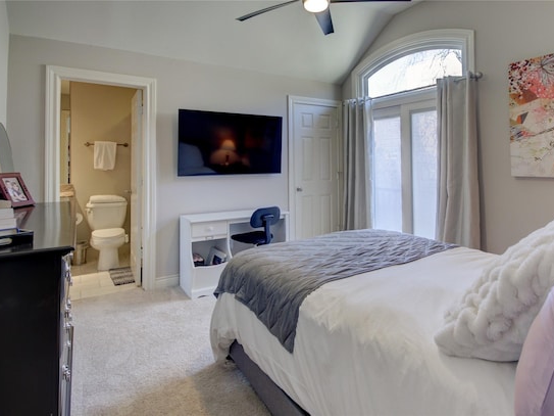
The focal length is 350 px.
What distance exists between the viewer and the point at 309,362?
1.34 metres

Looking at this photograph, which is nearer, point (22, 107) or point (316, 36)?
point (22, 107)

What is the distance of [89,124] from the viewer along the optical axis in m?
4.76

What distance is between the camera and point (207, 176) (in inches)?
151

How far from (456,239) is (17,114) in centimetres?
405

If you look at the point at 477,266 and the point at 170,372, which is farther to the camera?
the point at 170,372

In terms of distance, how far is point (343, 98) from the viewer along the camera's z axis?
4.73 metres

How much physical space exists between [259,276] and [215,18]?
277cm

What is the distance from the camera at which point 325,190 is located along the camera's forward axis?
15.5 feet

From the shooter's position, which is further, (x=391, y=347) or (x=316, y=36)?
(x=316, y=36)

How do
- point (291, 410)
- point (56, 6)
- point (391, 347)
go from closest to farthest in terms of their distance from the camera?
point (391, 347)
point (291, 410)
point (56, 6)

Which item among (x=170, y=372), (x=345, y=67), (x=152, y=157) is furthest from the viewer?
(x=345, y=67)

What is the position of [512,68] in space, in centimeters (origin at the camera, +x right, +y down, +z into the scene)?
(199, -117, 291)

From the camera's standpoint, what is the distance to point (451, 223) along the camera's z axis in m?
3.29

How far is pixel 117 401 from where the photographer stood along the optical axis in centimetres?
188

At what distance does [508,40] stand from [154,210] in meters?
3.61

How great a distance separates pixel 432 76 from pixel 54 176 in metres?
3.82

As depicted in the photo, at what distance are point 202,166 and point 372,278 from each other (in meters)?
2.63

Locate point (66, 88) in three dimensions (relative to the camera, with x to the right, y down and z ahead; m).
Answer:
(-3.02, -1.71, 5.05)

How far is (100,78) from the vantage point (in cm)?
323

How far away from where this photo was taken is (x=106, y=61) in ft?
10.7

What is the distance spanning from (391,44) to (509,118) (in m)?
1.63

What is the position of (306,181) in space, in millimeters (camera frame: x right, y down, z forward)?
(390, -347, 4557)
